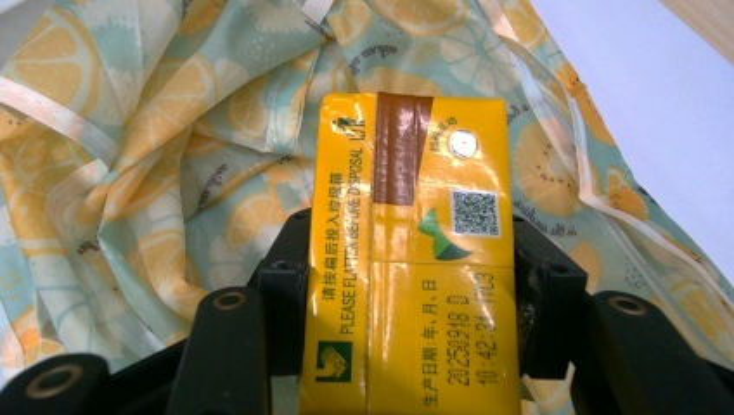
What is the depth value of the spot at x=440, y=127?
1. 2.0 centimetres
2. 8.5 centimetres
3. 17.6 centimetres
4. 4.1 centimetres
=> 2.
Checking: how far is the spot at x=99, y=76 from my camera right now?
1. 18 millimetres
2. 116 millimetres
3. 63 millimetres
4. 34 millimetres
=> 2.
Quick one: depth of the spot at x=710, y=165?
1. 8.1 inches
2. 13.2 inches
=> 1.
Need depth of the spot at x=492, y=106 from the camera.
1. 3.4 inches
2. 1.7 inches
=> 1.
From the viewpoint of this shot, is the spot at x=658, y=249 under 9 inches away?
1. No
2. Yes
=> 2.
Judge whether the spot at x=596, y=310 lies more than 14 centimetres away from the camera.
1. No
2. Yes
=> 1.
